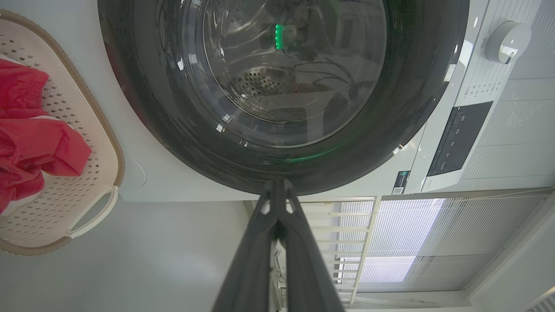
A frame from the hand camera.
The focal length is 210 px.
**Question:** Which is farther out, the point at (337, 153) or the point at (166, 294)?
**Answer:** point at (166, 294)

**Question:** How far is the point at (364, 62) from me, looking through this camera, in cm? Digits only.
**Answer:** 35.0

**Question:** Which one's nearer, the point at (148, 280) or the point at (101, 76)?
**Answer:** point at (101, 76)

